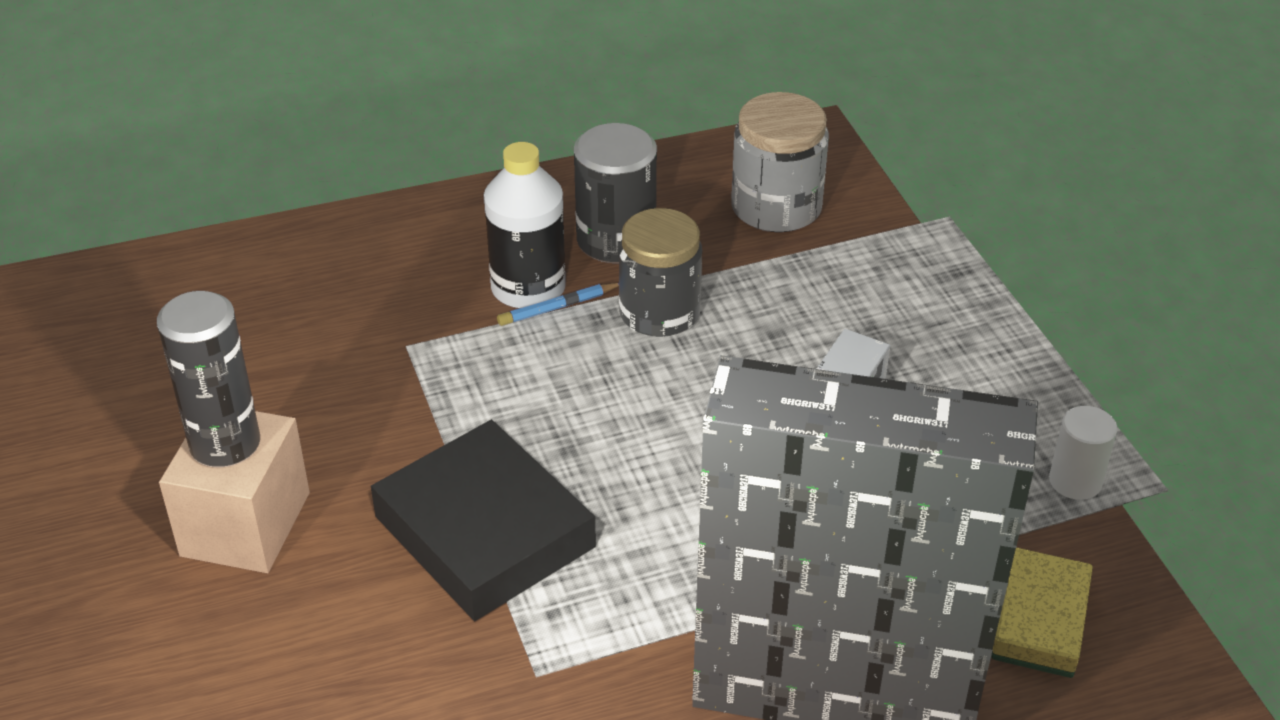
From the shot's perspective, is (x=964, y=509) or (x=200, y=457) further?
(x=200, y=457)

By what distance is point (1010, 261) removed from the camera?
2.908m

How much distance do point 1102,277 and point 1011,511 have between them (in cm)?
195.0

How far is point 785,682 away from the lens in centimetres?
118.0

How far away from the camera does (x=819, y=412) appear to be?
1029 millimetres

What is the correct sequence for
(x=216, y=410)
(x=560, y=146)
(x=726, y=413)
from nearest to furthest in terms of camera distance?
(x=726, y=413) < (x=216, y=410) < (x=560, y=146)

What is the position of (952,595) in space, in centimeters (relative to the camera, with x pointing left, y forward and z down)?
(-19.7, 108.4, 14.9)

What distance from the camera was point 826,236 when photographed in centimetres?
161.0

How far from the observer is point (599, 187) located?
151.9 cm

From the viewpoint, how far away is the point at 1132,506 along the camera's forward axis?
8.212ft

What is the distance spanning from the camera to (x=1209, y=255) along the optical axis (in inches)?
114.99

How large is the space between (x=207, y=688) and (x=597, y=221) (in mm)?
550

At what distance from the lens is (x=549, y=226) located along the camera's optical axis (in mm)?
1483

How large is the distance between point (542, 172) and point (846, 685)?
1.767ft

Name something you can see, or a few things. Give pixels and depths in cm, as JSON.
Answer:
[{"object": "can", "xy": [209, 378], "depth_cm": 120.9}, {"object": "jar", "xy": [660, 272], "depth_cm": 145.0}]

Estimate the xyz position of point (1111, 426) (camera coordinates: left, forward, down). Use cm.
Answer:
(-36.6, 133.4, 5.2)

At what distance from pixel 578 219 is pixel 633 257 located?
0.441ft

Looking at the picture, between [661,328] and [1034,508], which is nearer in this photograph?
[1034,508]
